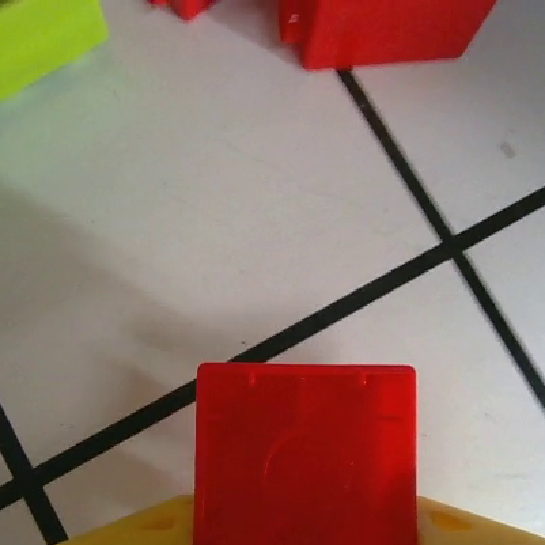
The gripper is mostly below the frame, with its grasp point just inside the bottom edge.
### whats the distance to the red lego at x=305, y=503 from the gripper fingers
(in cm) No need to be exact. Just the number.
5

